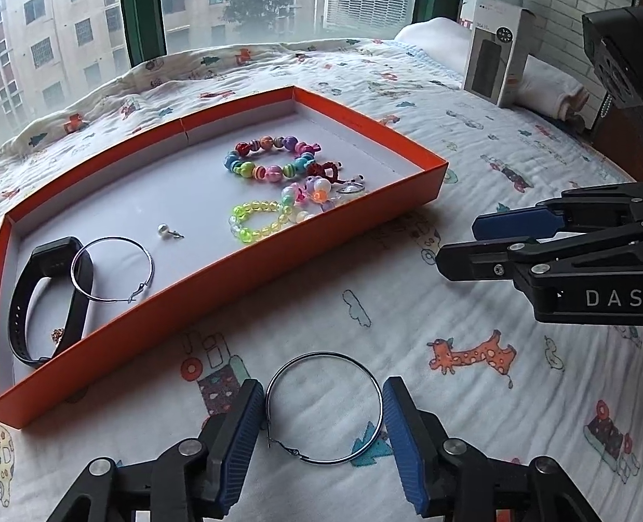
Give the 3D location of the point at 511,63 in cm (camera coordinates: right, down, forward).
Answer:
(27.1, -30.2, 33.9)

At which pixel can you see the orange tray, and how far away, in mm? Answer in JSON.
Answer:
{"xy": [230, 274], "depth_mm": 134}

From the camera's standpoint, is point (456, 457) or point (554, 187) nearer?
point (456, 457)

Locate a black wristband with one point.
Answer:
[45, 300]

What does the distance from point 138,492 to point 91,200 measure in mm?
241

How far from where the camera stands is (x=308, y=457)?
0.10 m

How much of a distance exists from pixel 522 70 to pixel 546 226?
0.41 m

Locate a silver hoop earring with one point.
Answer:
[323, 409]

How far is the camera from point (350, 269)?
16.8cm

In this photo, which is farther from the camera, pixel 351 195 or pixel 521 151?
pixel 521 151

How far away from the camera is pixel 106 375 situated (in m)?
0.12

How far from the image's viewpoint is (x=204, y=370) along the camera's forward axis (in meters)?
0.13

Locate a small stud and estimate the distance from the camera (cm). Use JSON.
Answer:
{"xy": [163, 230], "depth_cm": 18.3}

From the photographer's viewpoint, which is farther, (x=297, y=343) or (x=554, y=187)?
(x=554, y=187)

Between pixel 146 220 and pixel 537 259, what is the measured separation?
0.22 meters

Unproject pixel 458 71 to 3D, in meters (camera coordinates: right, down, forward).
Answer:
(0.248, -0.361, 0.477)

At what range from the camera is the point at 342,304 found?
15.3cm

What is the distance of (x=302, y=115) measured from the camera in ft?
0.97

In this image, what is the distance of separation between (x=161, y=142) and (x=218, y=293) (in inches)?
7.35

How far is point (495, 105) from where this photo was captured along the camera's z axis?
0.40m

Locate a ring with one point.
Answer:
(351, 188)

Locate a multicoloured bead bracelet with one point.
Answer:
(266, 158)

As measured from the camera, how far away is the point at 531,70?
0.39 m
